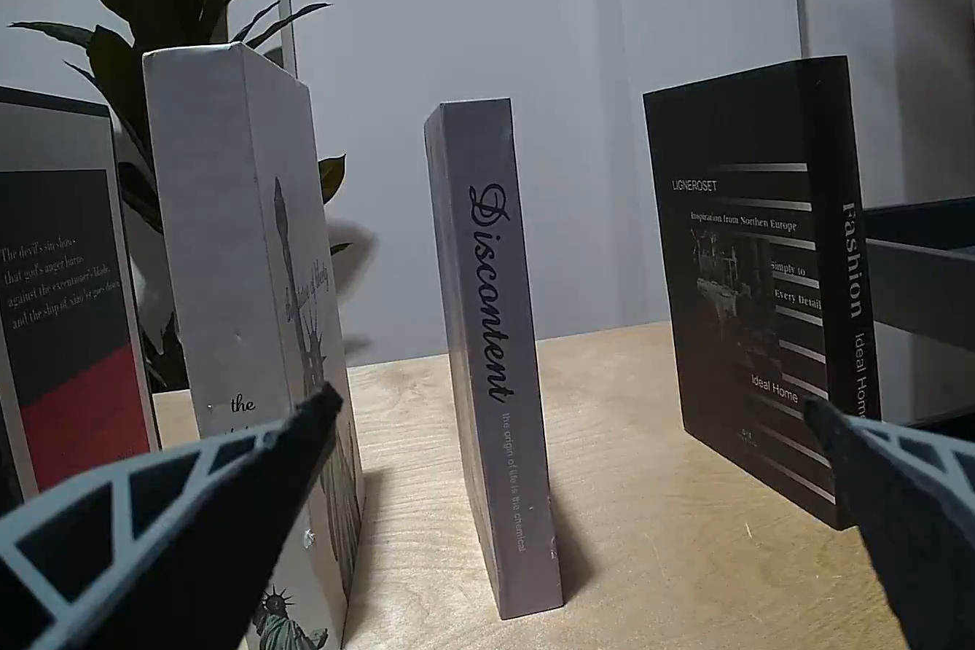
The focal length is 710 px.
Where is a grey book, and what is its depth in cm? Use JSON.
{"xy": [470, 132], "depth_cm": 29.8}
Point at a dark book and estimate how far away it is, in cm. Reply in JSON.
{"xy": [755, 148], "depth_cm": 38.2}
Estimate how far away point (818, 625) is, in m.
0.294
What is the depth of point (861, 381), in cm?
36.0
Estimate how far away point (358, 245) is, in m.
1.787
